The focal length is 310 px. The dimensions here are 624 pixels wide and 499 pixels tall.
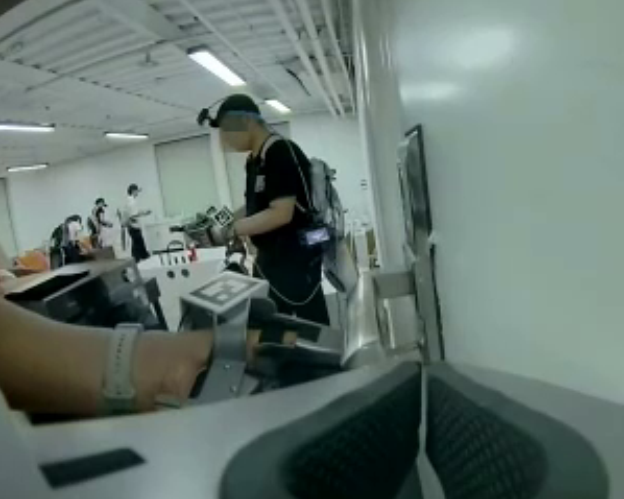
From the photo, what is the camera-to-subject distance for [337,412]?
0.081m

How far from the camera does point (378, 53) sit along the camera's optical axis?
0.341 m

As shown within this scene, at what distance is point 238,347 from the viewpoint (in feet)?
0.884

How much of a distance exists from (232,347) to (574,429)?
0.825ft

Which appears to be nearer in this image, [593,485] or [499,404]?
[593,485]

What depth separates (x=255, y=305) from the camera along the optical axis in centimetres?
30.1

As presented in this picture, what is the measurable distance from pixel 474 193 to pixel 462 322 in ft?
0.299

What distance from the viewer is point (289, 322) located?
0.975ft

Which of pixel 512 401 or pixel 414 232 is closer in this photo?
pixel 512 401

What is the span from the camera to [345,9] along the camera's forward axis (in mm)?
2039

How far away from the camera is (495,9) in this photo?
0.071 metres

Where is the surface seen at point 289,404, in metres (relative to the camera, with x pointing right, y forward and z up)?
(-0.008, 0.088, -0.042)

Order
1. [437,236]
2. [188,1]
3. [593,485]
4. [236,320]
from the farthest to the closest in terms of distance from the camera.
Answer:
[188,1], [236,320], [437,236], [593,485]

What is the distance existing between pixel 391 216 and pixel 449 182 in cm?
23.6

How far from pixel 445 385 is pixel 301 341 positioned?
0.201m

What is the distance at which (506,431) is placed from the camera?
6.4 cm

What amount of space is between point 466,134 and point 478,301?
0.082 metres

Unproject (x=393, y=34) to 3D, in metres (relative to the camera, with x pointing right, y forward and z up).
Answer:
(0.067, 0.269, 0.214)

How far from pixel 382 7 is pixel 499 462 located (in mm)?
404

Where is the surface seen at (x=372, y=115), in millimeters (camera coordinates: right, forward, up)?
(70, 384, 172)

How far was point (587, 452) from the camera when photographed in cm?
4.6

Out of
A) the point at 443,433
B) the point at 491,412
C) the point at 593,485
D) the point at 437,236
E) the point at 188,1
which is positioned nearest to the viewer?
the point at 593,485

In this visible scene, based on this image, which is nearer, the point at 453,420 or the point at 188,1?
the point at 453,420
